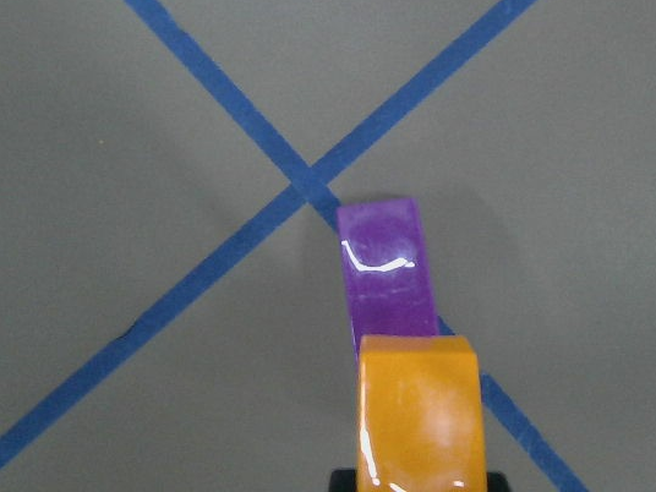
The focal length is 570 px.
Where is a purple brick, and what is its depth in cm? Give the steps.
Pixel: (380, 234)
Edge pixels: (346, 279), (427, 266)
Apparent size = sqrt((427 - 346)**2 + (279 - 266)**2) = 82 px
Actual size ~ 2.9 cm
Depth = focal length * actual size / apparent size = 570 * 2.9 / 82 = 20.2 cm
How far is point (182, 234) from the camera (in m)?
0.231
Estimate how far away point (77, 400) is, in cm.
23.1
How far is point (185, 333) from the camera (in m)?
0.232
